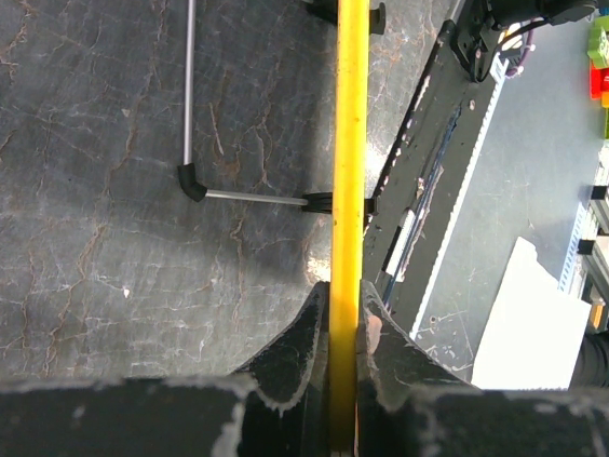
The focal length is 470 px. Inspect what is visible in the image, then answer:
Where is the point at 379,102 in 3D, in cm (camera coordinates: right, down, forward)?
(7.0, -11.6, 42.6)

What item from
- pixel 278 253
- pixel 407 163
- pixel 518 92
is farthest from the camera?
pixel 518 92

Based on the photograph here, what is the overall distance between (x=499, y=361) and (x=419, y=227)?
26.5 cm

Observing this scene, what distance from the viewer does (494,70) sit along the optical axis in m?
0.55

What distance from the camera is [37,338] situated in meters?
0.26

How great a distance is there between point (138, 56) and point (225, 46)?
0.06 metres

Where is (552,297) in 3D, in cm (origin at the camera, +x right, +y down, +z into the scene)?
(39.4, 11.0, 70.5)

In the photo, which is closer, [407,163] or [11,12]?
[11,12]

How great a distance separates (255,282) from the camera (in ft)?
1.15

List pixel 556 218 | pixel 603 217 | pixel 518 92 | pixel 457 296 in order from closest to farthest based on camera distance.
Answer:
pixel 457 296 → pixel 518 92 → pixel 556 218 → pixel 603 217

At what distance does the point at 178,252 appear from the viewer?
0.31 metres

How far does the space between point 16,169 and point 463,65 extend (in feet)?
1.45

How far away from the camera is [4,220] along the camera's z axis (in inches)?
9.83

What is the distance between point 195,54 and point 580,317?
0.70 meters

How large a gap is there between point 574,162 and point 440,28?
424 mm

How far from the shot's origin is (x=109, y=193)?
28.1cm

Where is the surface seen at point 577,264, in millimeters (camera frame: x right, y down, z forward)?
(485, 63, 785)

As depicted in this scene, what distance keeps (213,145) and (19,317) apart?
5.88 inches

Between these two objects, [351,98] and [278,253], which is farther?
[278,253]

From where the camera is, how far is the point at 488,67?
529mm

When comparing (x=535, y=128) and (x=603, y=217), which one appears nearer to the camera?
(x=535, y=128)

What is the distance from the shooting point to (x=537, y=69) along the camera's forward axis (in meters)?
0.64

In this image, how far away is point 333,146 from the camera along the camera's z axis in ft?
1.28
